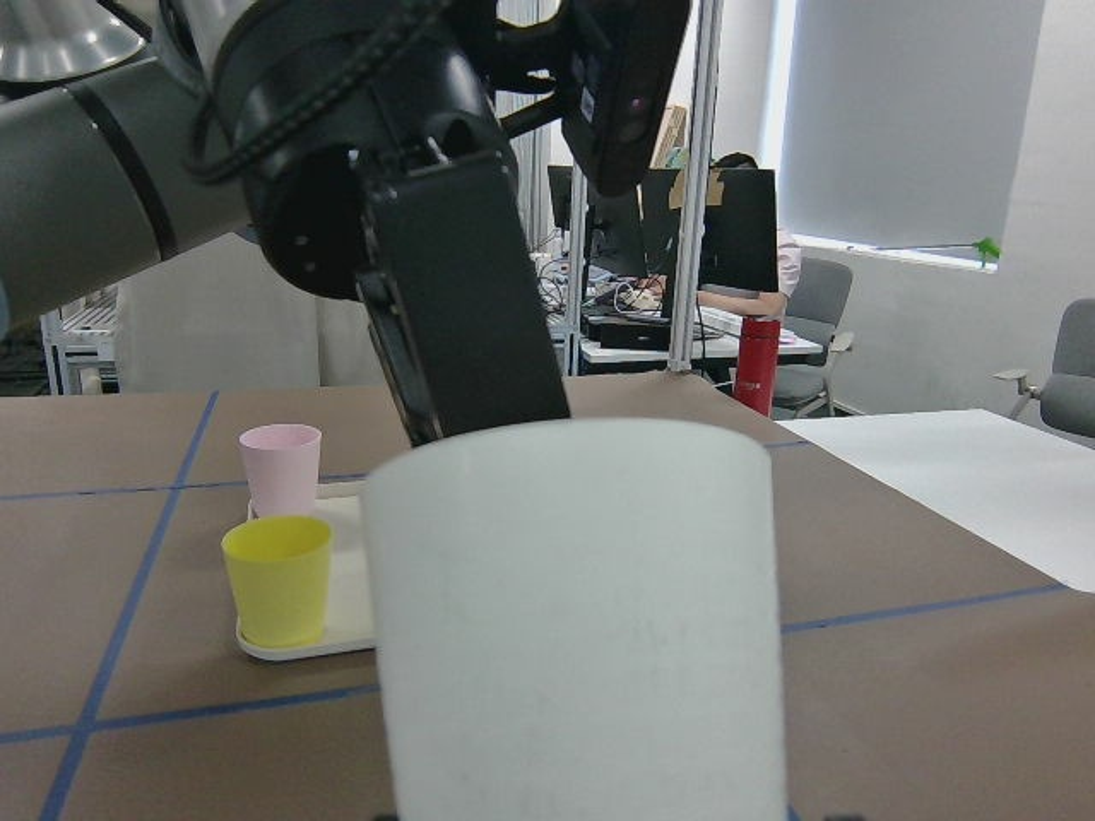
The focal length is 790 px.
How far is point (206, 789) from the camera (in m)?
0.456
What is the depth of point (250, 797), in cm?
45.2
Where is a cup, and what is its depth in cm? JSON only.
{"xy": [276, 555], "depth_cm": 61.0}
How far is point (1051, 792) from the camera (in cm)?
47.2
